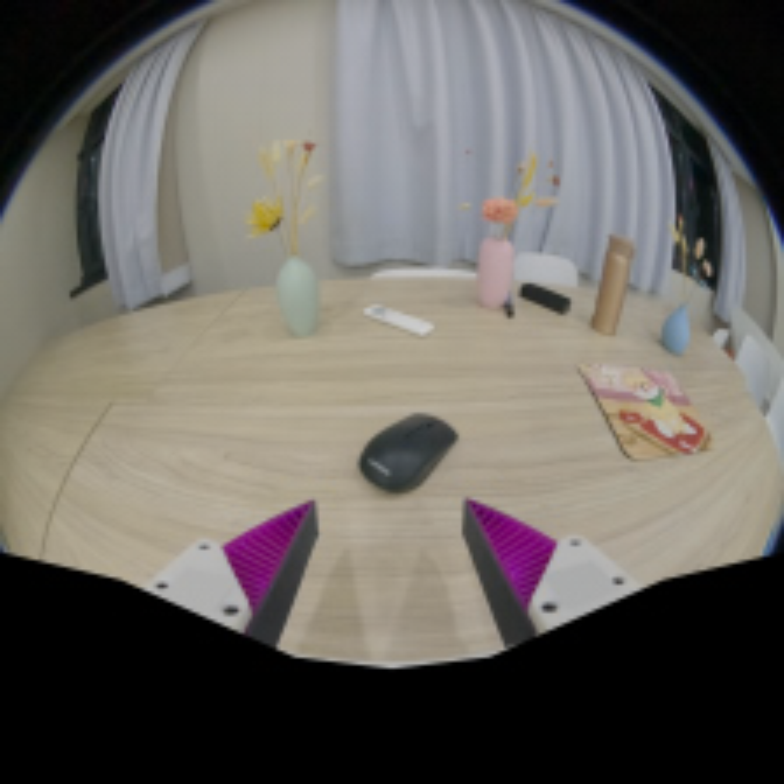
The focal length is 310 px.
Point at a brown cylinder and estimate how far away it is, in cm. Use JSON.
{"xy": [617, 253], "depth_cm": 42.3}
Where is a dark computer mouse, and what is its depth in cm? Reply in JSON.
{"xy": [400, 456], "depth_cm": 26.4}
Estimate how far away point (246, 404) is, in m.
0.365
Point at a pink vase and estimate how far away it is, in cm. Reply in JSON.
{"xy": [495, 257], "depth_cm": 52.1}
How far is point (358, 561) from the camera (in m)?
0.213
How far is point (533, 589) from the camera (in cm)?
7.5
